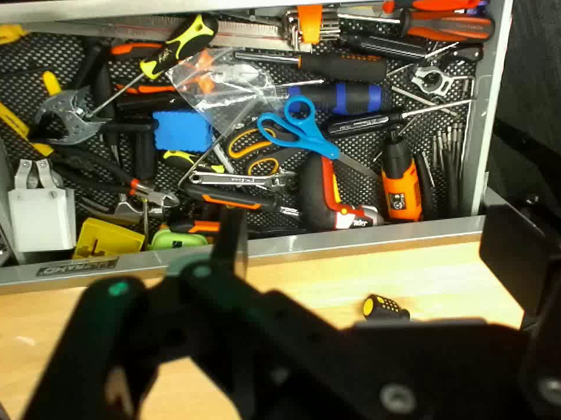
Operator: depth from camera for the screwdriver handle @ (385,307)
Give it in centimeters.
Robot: Approximately 58.3 cm.
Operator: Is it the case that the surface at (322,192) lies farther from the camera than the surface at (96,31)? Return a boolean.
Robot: True
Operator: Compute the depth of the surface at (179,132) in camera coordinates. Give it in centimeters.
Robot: Approximately 57.1 cm.
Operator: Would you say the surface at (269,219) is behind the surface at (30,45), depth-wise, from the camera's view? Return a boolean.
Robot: True
